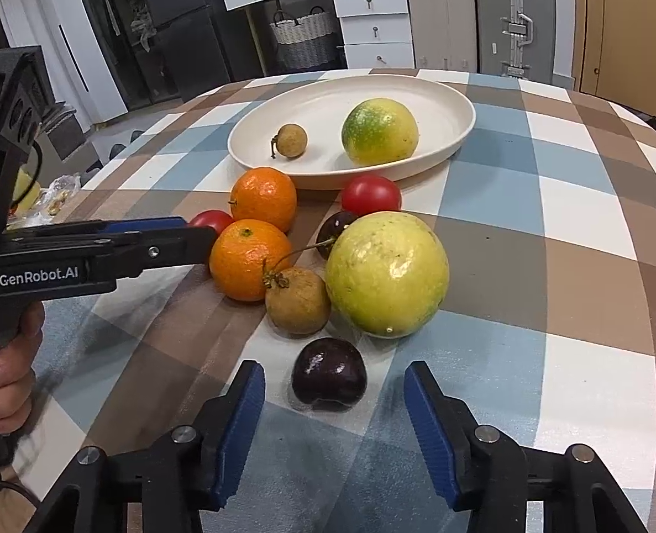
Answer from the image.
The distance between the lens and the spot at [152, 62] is 202.8 cm.
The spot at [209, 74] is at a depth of 187.1 cm.
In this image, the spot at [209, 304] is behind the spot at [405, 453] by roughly 6.7 cm.
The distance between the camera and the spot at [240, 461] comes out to 7.9 cm.
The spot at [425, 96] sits 28.4 cm from the camera.
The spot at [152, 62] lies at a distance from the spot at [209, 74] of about 69.0 cm.
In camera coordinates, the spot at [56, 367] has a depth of 16.4 cm.
